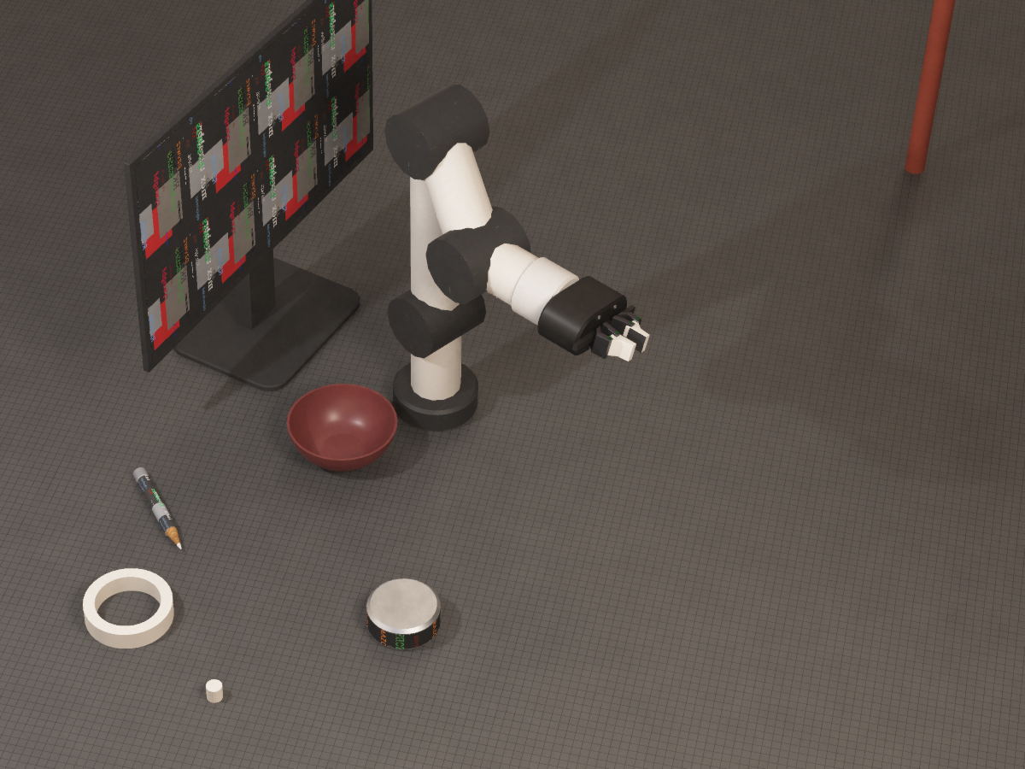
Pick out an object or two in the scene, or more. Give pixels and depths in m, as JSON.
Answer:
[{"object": "marker", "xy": [157, 505], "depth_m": 2.981}, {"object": "cap", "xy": [214, 690], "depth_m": 2.771}]

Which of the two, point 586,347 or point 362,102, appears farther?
point 362,102

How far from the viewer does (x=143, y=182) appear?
2.822 meters

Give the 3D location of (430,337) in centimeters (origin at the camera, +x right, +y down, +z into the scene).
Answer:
(-9.9, -5.6, 299.5)

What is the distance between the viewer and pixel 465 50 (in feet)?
12.156

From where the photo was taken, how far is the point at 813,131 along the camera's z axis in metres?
3.588

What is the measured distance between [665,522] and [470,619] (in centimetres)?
28.6

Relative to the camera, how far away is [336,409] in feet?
10.183

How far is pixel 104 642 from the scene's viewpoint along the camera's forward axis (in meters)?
2.838

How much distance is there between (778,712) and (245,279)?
2.933 ft

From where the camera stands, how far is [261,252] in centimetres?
314.6

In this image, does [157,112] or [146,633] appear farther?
[157,112]

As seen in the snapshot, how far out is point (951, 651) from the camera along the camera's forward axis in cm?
287.2

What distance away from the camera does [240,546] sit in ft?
9.704

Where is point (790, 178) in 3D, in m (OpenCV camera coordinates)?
(0.392, -0.291, 3.506)

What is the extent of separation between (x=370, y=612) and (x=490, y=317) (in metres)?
0.567

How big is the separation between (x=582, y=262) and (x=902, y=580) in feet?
2.223

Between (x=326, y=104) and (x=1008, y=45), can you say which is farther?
(x=1008, y=45)
